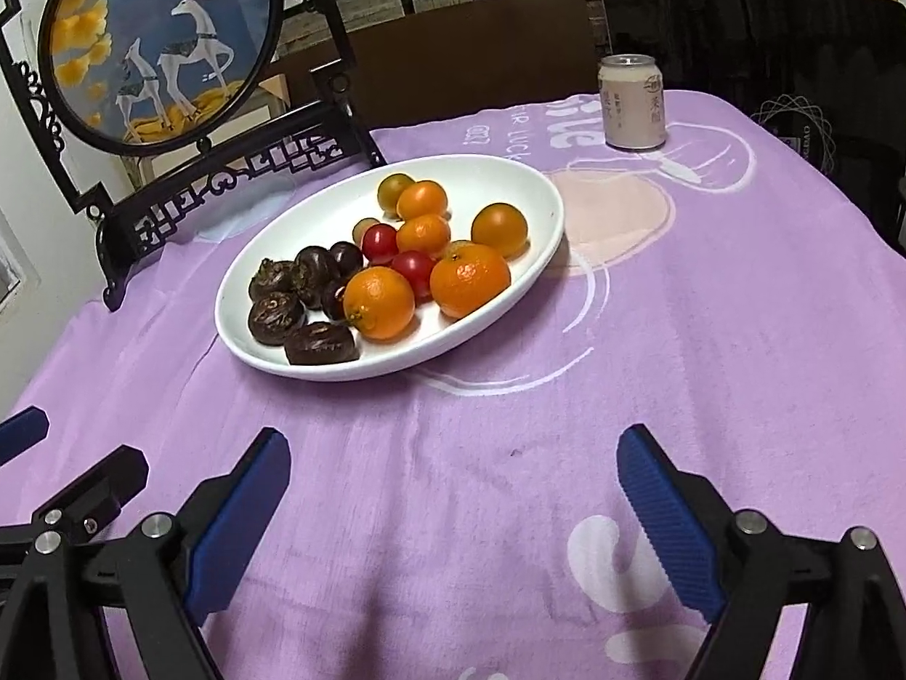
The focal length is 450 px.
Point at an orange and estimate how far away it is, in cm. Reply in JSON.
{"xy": [476, 273], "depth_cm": 23.6}
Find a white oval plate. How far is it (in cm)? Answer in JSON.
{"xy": [472, 181], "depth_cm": 36.9}
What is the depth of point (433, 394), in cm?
23.0
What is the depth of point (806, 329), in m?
0.190
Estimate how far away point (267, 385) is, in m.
0.265
